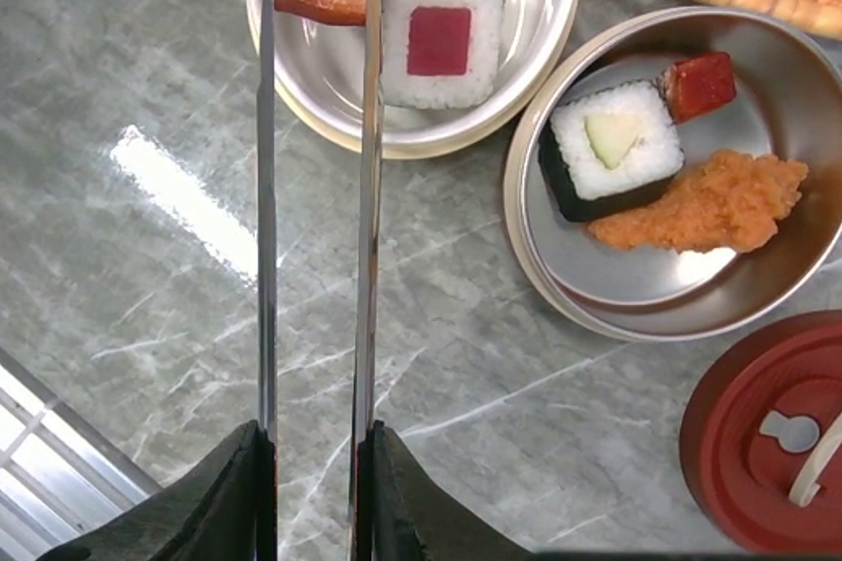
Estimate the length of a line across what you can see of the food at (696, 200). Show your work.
True size ≈ 3.0 cm
Edges: (695, 250), (698, 167)
Size in pixels = √((698 − 695)² + (250 − 167)²) = 83 px
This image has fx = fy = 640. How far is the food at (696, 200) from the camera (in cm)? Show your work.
Depth = focal length × true size ÷ size in pixels = 640 × 3.0 ÷ 83 = 23.1 cm
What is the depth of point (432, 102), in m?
0.222
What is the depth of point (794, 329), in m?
0.263
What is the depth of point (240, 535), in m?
0.108
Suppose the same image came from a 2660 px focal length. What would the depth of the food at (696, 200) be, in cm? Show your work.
Depth = focal length × true size ÷ size in pixels = 2660 × 3.0 ÷ 83 = 96.1 cm
